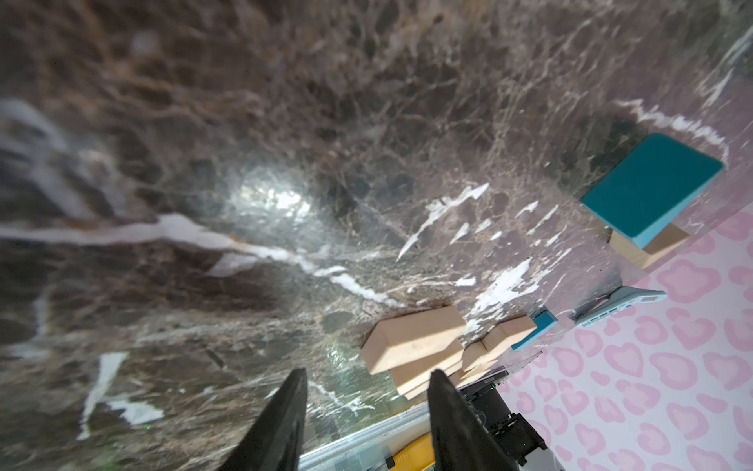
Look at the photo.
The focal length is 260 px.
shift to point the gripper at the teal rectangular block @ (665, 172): 13.7 centimeters right; 5.8 centimeters up
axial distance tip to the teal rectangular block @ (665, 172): 5.8 centimeters
